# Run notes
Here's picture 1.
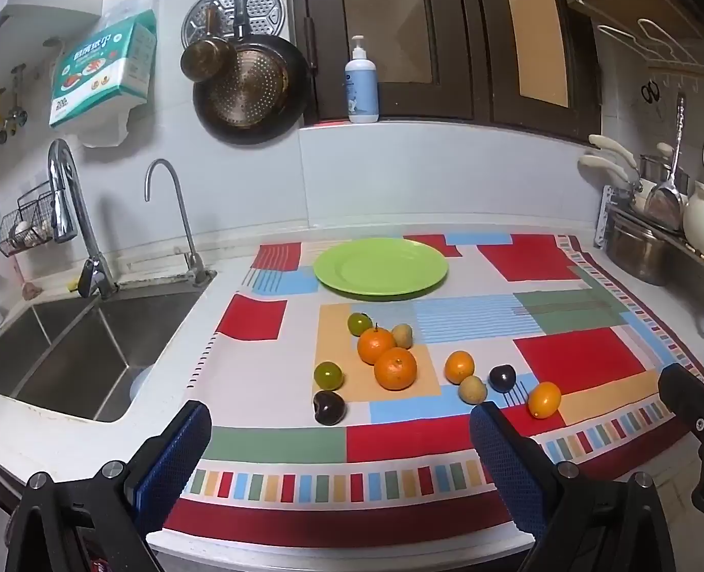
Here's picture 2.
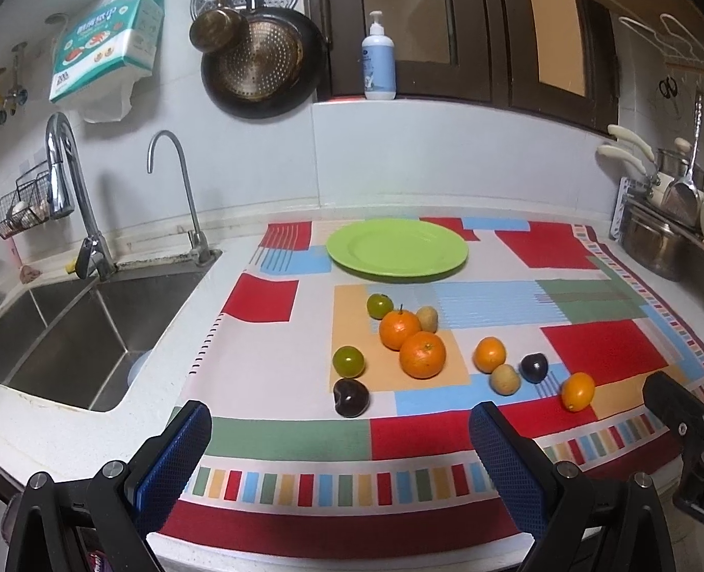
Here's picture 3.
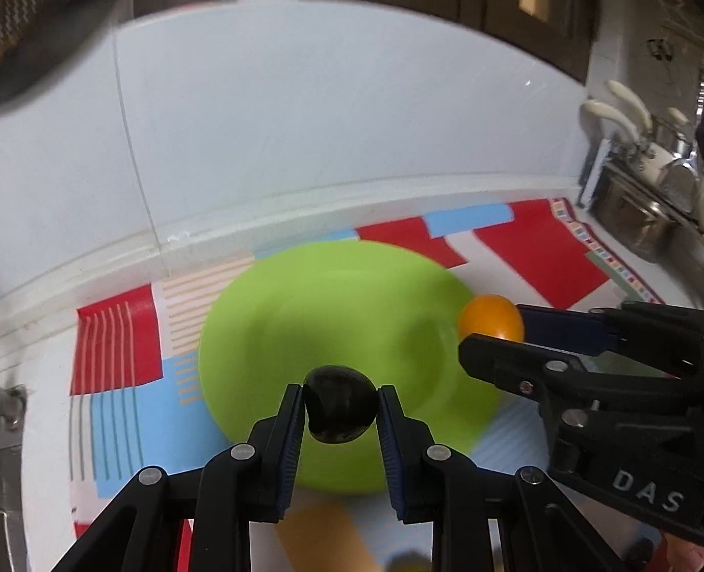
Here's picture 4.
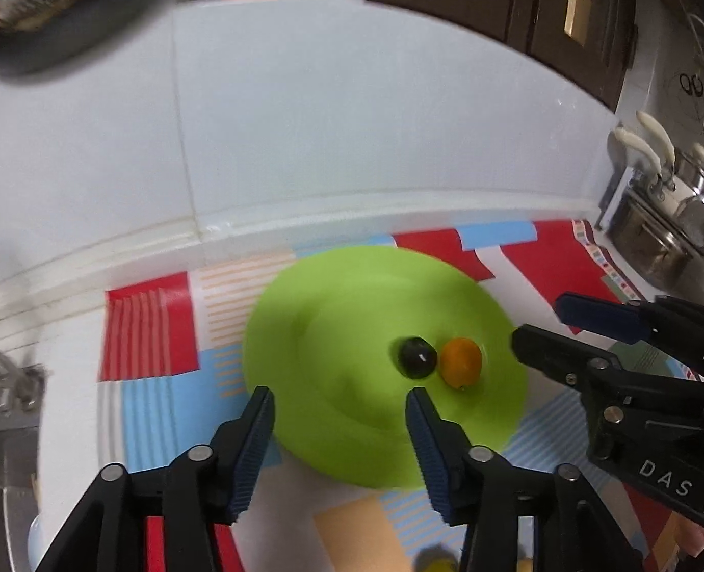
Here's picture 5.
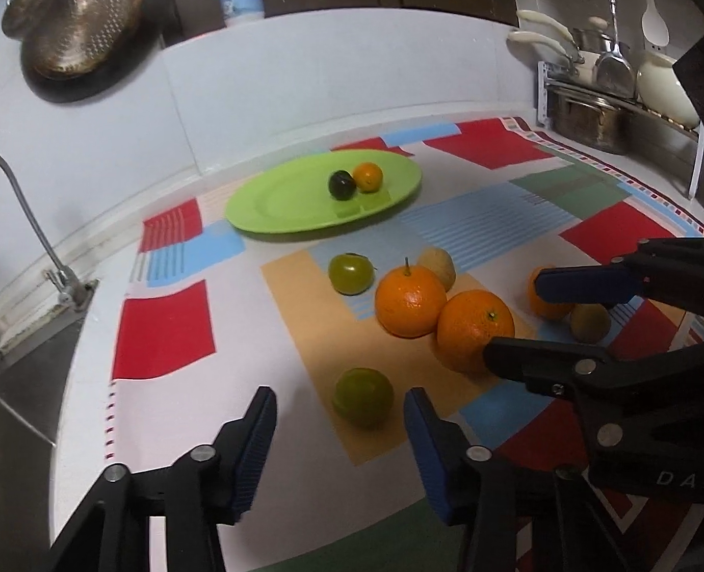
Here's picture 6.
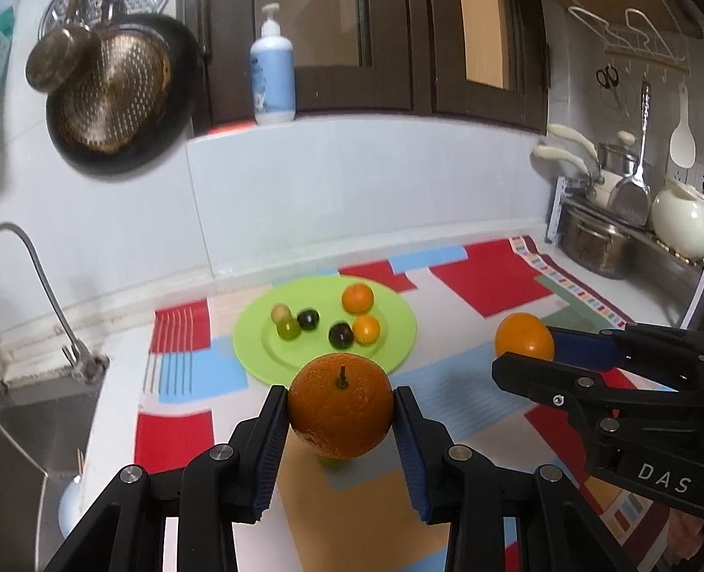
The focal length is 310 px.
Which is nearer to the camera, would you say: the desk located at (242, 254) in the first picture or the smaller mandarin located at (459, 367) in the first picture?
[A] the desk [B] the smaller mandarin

[B]

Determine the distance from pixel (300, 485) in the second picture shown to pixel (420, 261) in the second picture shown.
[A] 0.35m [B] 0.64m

[A]

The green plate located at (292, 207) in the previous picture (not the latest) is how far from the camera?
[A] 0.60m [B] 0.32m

[B]

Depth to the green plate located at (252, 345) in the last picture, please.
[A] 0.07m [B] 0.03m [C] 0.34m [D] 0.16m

[C]

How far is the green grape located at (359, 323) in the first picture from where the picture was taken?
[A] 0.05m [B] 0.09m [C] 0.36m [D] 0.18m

[C]

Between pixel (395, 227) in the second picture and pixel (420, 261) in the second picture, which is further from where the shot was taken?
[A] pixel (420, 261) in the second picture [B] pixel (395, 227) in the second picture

[B]

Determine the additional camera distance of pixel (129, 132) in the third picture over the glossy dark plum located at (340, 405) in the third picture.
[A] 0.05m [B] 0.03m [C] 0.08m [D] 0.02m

[C]

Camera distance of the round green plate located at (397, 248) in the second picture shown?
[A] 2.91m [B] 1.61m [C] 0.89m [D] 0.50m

[D]

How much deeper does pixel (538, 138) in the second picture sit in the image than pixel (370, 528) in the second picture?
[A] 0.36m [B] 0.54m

[A]

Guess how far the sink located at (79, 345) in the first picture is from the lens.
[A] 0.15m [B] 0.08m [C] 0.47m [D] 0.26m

[C]

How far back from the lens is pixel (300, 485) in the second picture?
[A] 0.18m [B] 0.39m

[A]

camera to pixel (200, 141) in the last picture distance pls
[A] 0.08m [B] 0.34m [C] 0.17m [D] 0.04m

[B]

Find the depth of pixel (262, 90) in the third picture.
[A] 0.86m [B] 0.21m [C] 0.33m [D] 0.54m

[B]

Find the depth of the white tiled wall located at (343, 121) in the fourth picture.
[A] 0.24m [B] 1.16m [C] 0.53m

[A]

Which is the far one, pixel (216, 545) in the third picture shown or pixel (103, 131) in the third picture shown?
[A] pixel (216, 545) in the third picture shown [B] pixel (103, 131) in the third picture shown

[B]

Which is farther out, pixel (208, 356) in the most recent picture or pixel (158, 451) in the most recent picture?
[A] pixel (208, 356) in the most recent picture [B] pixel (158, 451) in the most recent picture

[A]

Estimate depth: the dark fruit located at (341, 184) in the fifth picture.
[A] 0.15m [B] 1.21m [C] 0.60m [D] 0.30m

[D]

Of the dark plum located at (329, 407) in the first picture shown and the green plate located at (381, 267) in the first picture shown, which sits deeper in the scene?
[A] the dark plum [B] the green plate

[B]

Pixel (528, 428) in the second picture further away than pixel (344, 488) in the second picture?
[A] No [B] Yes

[B]

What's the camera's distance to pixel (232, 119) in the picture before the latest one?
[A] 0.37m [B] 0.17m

[A]

